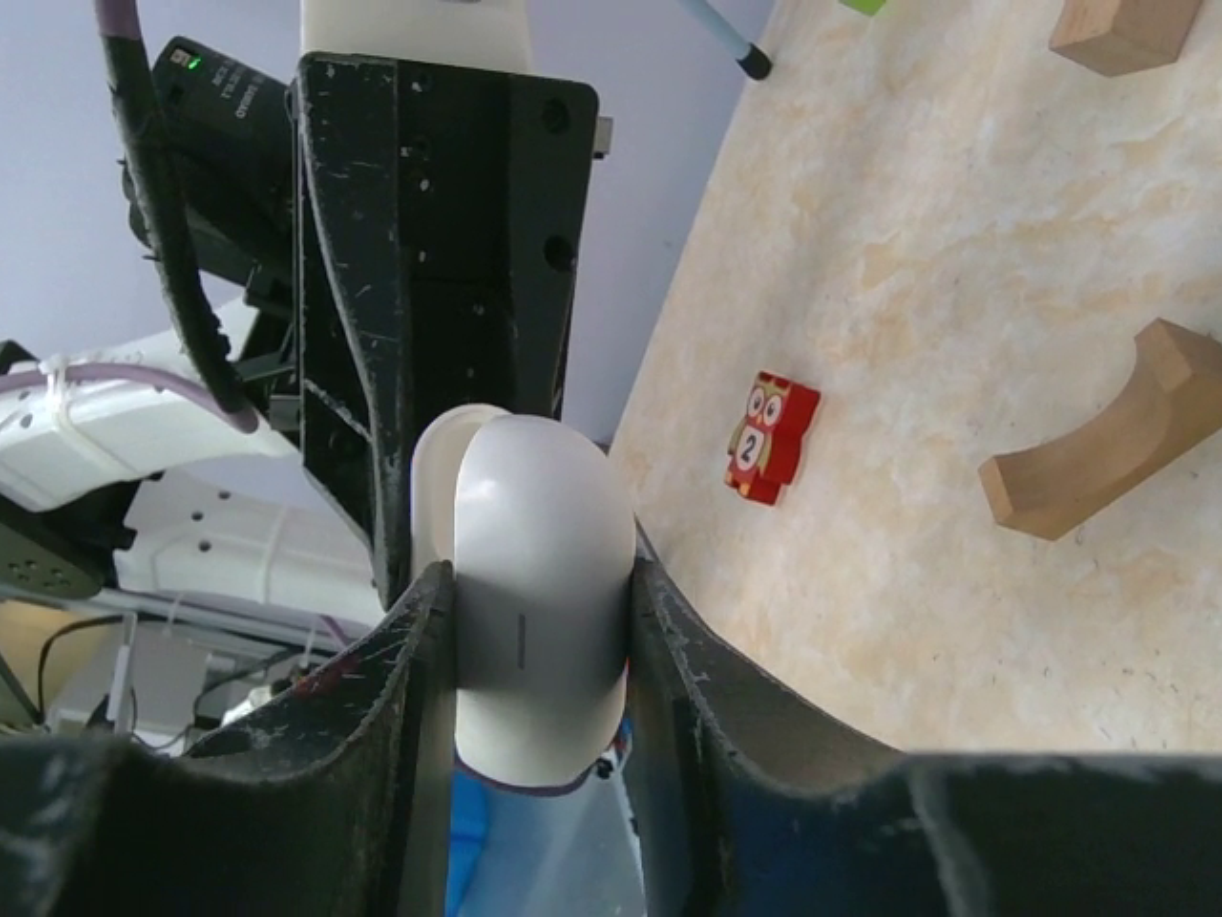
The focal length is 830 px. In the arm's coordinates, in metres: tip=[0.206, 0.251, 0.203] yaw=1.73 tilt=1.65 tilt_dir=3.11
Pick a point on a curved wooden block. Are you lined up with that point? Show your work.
Curved wooden block: pixel (1053, 482)
Where the gripper would land if lowered straight down: (551, 578)
Error right in the image ≈ 0.004 m
Error up in the image ≈ 0.103 m
Image right, in the arm's axes = (cos(yaw), sin(yaw)) = (cos(1.73), sin(1.73)) = (-0.159, 0.987)
Image up, in the arm's axes = (-sin(yaw), cos(yaw)) = (-0.987, -0.159)
Move = error right × image right + error up × image up = 0.004 × (-0.159, 0.987) + 0.103 × (-0.987, -0.159) = (-0.102, -0.012) m
New position = tip + move = (0.206, 0.251) + (-0.102, -0.012) = (0.104, 0.239) m
Length of the move = √((-0.102)² + (-0.012)²) = 0.103 m
Lined up (within 0.02 m)? 0.103 ≥ 0.02, so no
